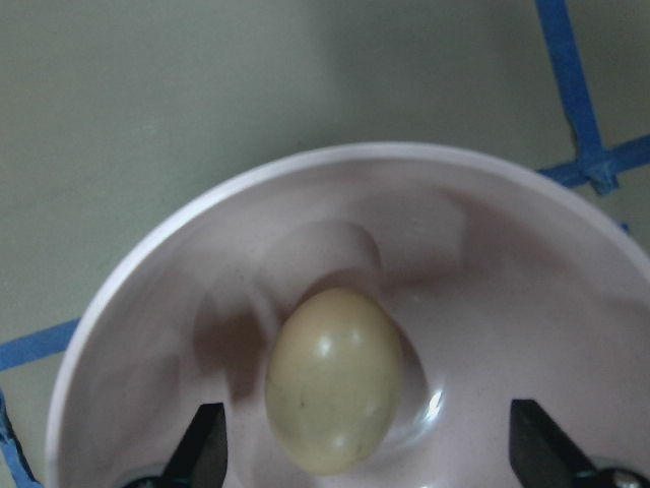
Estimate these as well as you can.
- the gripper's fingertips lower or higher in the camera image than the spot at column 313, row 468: higher
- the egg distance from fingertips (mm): 30
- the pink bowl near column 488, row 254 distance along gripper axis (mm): 7
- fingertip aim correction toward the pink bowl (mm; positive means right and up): 43, 54
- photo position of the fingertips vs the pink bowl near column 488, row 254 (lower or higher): lower
